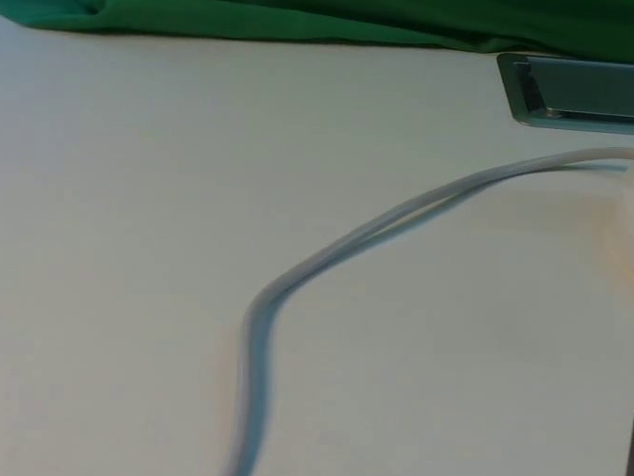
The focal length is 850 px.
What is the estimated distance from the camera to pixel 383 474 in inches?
11.37

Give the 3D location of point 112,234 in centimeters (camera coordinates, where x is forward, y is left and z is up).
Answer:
(40.5, 9.5, 0.2)

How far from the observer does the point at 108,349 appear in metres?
0.337

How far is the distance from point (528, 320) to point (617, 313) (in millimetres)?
41

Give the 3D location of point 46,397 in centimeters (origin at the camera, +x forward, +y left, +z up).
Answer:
(31.5, 9.8, -5.8)

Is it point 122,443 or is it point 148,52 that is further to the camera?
point 148,52

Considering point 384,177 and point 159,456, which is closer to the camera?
point 159,456

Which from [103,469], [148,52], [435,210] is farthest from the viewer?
[148,52]

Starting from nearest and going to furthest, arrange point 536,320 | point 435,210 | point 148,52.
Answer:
point 536,320 → point 435,210 → point 148,52

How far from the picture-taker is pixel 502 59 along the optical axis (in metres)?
0.608

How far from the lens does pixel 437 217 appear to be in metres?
0.430

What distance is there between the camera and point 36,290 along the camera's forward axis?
0.368m

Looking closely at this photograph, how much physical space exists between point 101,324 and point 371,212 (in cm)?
14.8

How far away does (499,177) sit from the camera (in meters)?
0.464

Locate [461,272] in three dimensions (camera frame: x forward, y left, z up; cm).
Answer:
(39.0, -6.7, -1.6)

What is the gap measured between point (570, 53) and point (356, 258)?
12.66 inches

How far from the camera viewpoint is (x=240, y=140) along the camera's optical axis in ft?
1.602

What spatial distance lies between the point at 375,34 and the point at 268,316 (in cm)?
32.5

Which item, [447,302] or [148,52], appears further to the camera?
[148,52]

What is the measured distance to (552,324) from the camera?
360 millimetres

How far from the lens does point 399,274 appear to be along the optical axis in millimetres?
387

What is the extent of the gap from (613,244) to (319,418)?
0.617 ft

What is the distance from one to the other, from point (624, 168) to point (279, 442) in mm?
286
